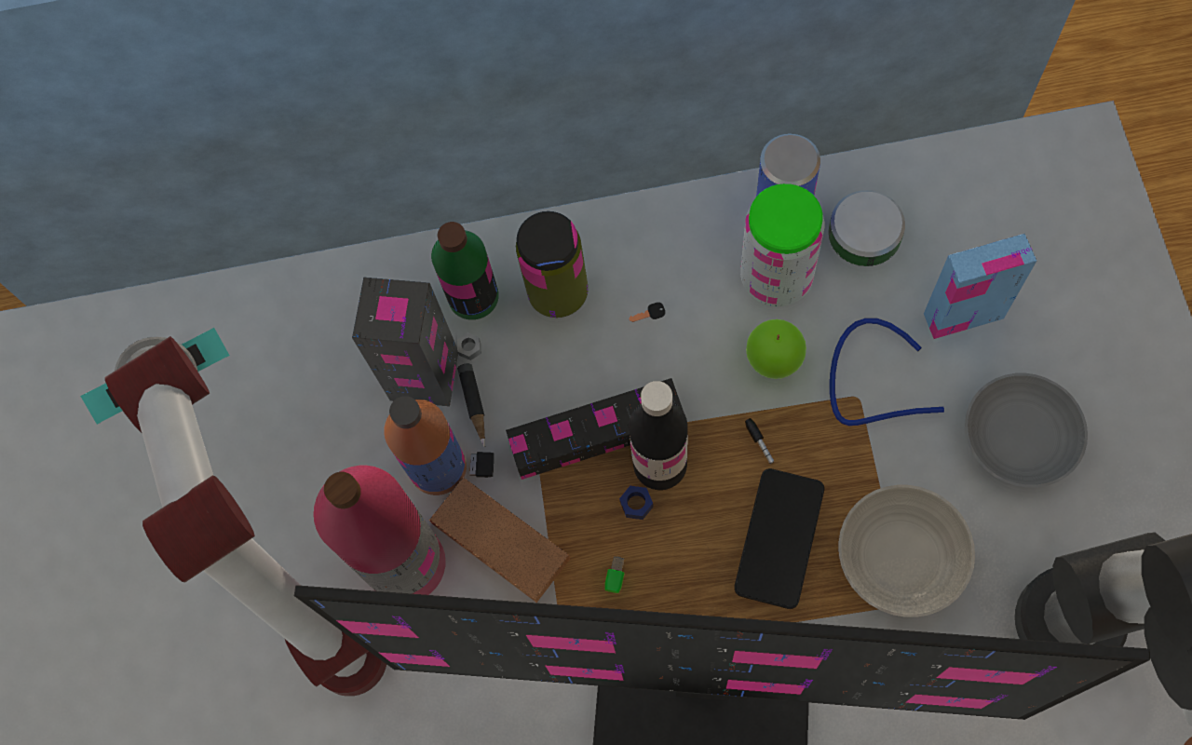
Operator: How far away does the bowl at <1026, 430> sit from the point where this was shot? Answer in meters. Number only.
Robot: 1.53
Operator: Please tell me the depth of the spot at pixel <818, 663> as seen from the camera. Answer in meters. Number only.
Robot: 1.09
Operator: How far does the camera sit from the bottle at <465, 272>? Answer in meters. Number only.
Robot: 1.50
